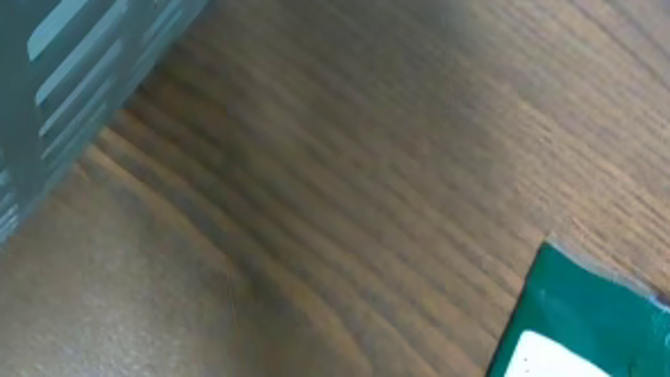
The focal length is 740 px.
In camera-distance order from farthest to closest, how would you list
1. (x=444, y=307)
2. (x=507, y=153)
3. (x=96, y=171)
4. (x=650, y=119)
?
(x=650, y=119) → (x=507, y=153) → (x=444, y=307) → (x=96, y=171)

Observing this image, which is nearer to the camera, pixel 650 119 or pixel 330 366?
pixel 330 366

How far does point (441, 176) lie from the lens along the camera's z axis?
0.325 m

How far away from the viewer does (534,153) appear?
1.121 feet

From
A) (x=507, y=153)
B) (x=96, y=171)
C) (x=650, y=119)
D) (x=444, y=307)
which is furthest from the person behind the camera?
(x=650, y=119)

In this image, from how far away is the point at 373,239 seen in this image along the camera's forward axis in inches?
12.17

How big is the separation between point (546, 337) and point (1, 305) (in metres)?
0.220

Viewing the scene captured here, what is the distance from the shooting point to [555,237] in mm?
335

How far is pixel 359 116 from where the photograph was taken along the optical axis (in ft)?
1.051

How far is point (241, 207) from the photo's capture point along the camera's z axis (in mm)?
295

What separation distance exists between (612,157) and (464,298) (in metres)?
0.099

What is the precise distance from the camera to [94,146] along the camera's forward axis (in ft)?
0.930

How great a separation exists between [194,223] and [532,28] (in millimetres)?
182

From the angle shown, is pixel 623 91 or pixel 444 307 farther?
pixel 623 91

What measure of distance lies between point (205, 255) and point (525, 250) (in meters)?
0.138

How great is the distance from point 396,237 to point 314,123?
0.191 ft

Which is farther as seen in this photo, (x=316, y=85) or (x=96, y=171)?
(x=316, y=85)

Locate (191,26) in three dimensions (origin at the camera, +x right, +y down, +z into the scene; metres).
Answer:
(-0.061, -0.068, 0.307)

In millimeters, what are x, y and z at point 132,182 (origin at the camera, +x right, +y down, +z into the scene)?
(-80, -2, 284)

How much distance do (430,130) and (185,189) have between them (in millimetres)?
110

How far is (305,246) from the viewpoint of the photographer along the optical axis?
300 millimetres

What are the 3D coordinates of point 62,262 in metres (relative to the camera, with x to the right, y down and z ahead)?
(-0.104, 0.028, 0.269)

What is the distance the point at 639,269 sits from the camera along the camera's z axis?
13.53 inches
